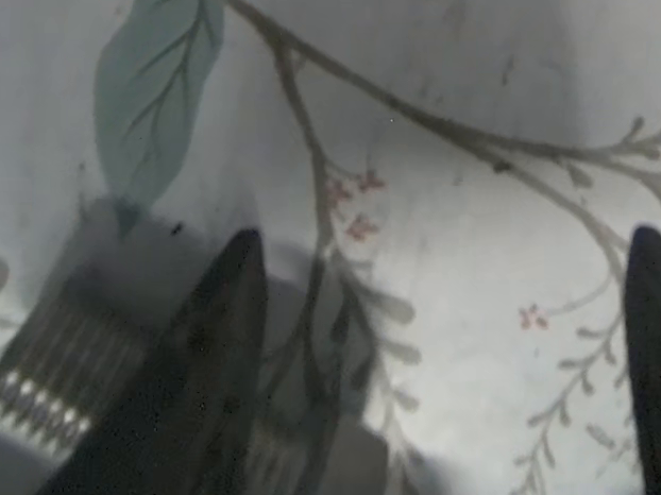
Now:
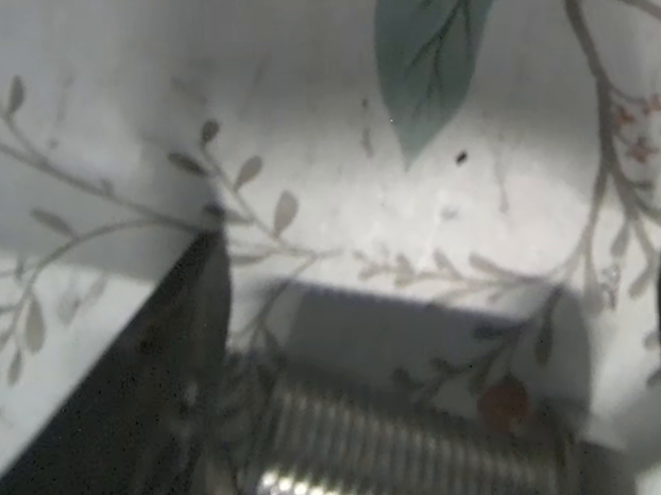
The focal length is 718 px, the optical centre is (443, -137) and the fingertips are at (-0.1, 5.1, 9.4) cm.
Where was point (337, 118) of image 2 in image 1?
[53, 181]
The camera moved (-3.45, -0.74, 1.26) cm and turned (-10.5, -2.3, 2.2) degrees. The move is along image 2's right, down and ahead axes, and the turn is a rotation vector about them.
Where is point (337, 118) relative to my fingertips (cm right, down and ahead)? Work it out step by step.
Match in image 1: (53, 181)
Lens distortion: small
With the camera's turn undone = (53, 181) rotated by (10.5, 2.3, -2.2) degrees = (121, 42)
Disparity in x = 121 - 337 = -216 px
Pixels from centre = 121 - 443 = -322 px
Depth = (focal length * move right - pixels from centre * move ahead) / disparity = (718 * (-3.45) - (-322) * 1.26) / (-216) = (-2477.1 - (-405.72)) / (-216) = -2071.38 / (-216) = 9.6 cm
Right of the camera ≈ -1.4 cm
Down from the camera ≈ 3.2 cm
From the fingertips = (right, down, depth) - fingertips = (-1.4, 3.2, 9.6) - (-0.1, 5.1, 9.4) = (-1.3, -1.9, 0.2) cm
Between the fingers? maybe
